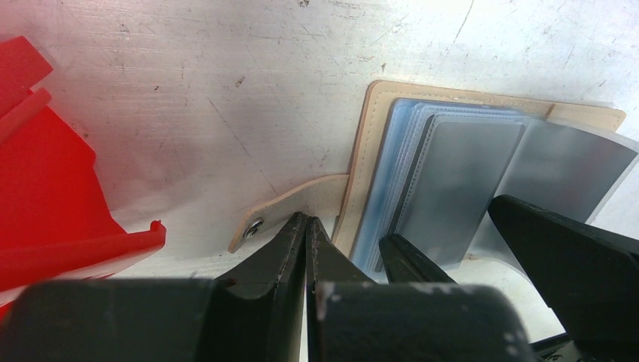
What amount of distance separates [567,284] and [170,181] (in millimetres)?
182

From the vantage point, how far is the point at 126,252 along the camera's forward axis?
7.9cm

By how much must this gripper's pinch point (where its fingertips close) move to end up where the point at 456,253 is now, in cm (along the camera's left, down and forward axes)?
(-8.4, 2.2, 3.6)

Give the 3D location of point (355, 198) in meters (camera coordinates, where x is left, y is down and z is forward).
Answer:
(-0.017, 0.006, 0.152)

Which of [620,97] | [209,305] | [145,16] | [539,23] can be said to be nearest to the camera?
[209,305]

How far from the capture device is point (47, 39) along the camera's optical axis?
0.291 feet

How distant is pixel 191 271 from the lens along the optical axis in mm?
147

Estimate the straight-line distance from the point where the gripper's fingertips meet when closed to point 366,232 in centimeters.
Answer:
3.1

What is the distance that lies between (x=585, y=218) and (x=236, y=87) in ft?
0.56

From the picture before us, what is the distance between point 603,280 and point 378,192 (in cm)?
10.2

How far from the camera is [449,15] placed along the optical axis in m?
0.12

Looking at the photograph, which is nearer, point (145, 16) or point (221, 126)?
point (145, 16)

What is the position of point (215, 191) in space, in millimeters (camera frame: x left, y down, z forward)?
(41, 2, 130)

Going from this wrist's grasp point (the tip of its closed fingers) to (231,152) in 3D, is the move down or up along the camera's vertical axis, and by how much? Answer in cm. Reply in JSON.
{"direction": "up", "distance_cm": 2.9}

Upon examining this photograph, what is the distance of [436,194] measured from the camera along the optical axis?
15.4 cm

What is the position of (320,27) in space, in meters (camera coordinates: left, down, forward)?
(-0.001, -0.054, 0.111)

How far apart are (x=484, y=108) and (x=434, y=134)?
0.03 m

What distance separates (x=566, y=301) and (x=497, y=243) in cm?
4.4

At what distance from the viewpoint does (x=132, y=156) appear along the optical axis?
11.3cm

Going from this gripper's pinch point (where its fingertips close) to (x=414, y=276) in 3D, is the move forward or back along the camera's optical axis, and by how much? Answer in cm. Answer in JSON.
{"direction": "back", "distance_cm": 2.0}

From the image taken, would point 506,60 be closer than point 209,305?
No

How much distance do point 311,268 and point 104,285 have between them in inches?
2.30

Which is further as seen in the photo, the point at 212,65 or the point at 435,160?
the point at 435,160

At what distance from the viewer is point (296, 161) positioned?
0.443 ft

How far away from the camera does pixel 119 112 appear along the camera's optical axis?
0.10 meters

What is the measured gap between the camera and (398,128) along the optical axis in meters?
0.14

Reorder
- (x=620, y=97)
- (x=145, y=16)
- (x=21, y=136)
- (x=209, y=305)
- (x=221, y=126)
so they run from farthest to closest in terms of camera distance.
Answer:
1. (x=620, y=97)
2. (x=221, y=126)
3. (x=145, y=16)
4. (x=21, y=136)
5. (x=209, y=305)
